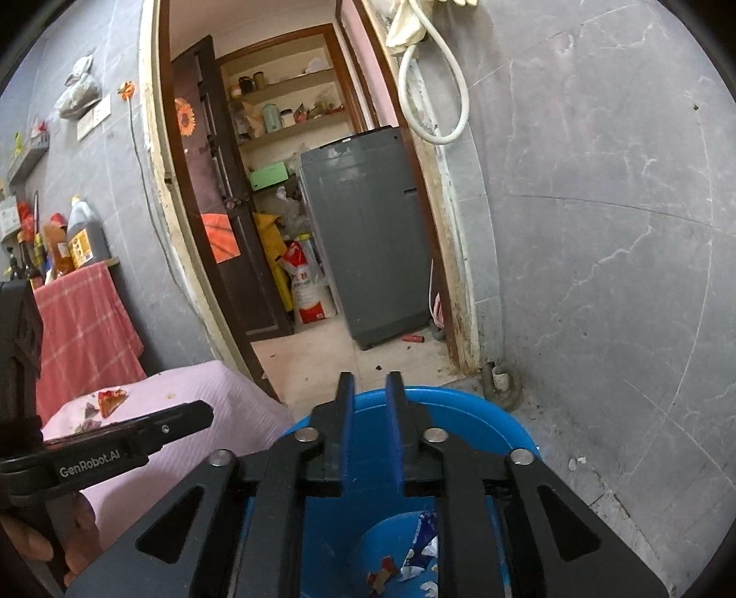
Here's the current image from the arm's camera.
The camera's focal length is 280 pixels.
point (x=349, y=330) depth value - 117.5 cm
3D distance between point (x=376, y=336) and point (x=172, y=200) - 93.4 cm
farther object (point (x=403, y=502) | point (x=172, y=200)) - Point (x=172, y=200)
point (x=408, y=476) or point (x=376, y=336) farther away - Point (x=376, y=336)
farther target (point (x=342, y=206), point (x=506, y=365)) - Point (x=342, y=206)
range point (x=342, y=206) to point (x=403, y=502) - 94.0 cm
